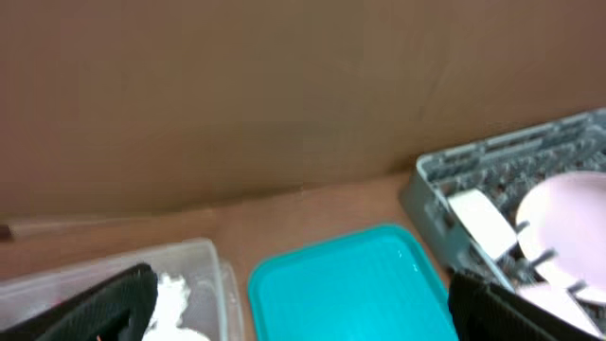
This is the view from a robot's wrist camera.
which farther point <365, 40> or point <118, 193>: Point <118, 193>.
depth of the brown cardboard wall at <283, 85>: 16.9in.
the brown cardboard wall at <283, 85> → point <251, 165> length: 6.8in.
